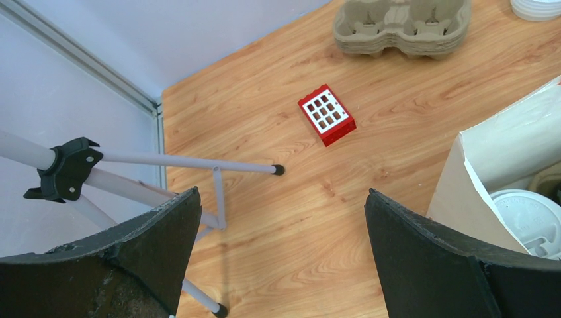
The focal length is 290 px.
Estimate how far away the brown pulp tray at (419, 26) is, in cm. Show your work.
Real span ≈ 20.8 cm
Opposite edges: (333, 29), (467, 29)
Span in the image = 467 - 333 = 134 px
Depth = focal length * real span / span in the image = 290 * 20.8 / 134 = 45.0 cm
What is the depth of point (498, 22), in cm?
48.1
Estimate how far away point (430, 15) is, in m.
0.482
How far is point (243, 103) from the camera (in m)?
0.622
